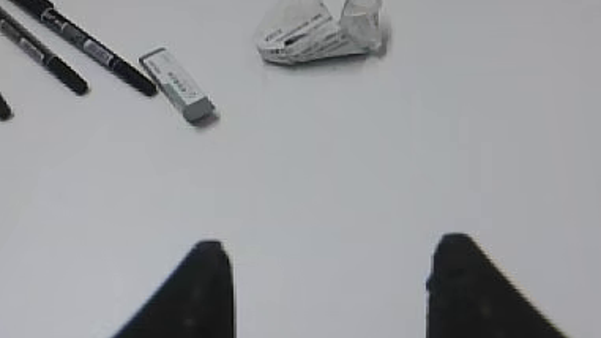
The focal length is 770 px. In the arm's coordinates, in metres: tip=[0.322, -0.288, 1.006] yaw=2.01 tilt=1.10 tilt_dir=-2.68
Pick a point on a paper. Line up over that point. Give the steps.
Paper: at (321, 24)
Going straight down, the gripper lands: below the image
Error right in the image: about -0.009 m
Error up in the image: about 0.263 m
Image right, in the arm's axes = (cos(yaw), sin(yaw)) = (cos(2.01), sin(2.01)) = (-0.425, 0.905)
Image up, in the arm's axes = (-sin(yaw), cos(yaw)) = (-0.905, -0.425)
Move = error right * image right + error up * image up = -0.009 * (-0.425, 0.905) + 0.263 * (-0.905, -0.425) = (-0.234, -0.120) m
Target = tip + move = (0.322, -0.288) + (-0.234, -0.120) = (0.088, -0.408) m
Length of the move = sqrt((-0.234)^2 + (-0.120)^2) = 0.263 m
Lined up before the move (within 0.02 m)? 0.263 >= 0.02, so no
